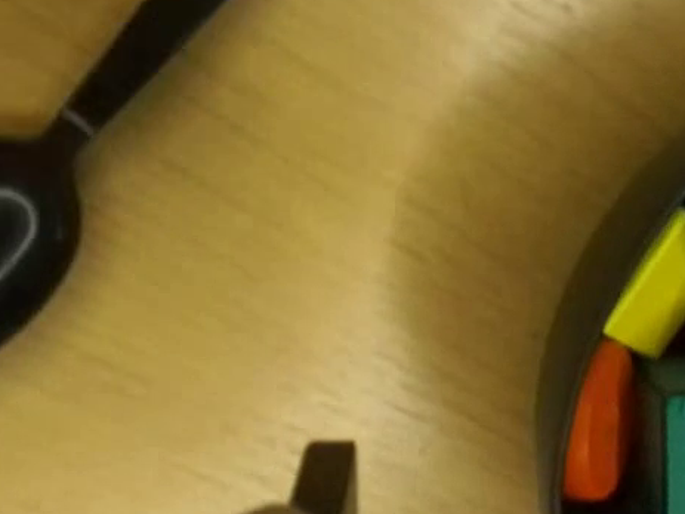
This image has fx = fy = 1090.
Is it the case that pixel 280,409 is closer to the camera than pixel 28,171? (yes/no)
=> no
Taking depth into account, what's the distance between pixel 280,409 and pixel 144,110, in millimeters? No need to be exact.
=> 75 millimetres
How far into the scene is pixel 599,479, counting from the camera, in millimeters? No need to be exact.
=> 232 millimetres
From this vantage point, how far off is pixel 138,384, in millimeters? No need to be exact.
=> 251 millimetres
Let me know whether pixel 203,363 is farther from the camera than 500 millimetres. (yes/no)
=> no
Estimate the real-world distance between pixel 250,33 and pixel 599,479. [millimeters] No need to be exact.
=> 122 millimetres
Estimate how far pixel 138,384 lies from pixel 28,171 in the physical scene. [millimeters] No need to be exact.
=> 57 millimetres
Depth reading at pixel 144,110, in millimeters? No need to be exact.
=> 236 millimetres
